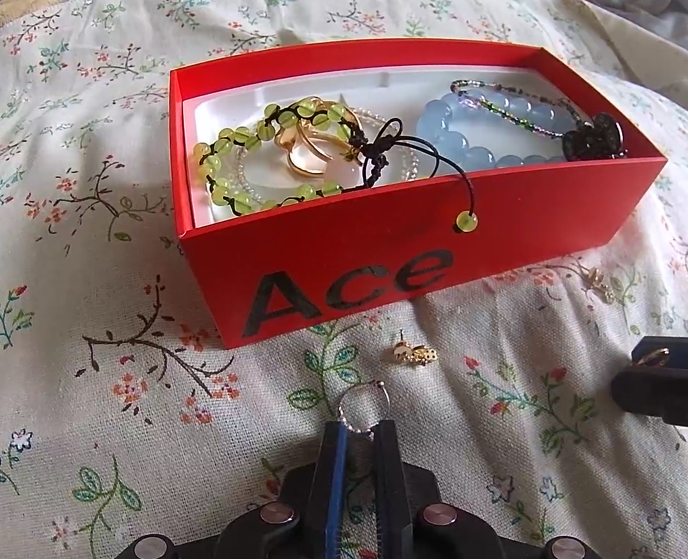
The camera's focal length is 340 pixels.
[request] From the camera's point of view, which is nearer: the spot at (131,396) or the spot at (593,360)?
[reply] The spot at (131,396), I think.
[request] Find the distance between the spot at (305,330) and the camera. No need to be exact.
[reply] It's 0.14 meters away.
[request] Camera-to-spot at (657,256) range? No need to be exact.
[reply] Close to 0.17 meters.
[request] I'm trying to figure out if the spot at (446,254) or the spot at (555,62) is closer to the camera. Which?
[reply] The spot at (446,254) is nearer.
